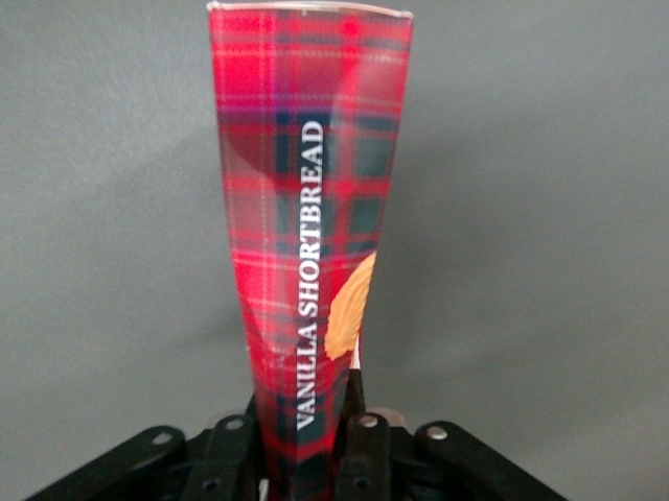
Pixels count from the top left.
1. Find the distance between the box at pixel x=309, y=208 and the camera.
roughly 3.5 in
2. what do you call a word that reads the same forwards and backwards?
it's called a palindrome.
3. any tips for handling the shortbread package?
gently, so it doesn't get crushed
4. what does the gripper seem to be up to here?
holding a shortbread package
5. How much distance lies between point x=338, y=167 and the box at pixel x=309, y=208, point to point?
roughly 0.4 in
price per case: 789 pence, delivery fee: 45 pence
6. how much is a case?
a case costs 789 pence.
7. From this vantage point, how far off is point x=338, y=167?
roughly 3.4 in
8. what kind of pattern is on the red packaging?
a tartan plaid
